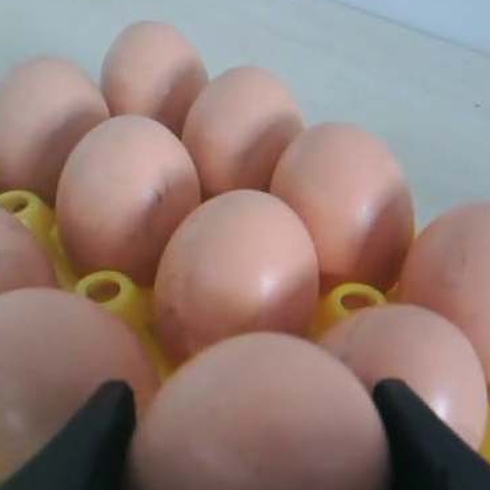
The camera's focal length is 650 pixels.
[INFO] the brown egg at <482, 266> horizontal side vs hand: right
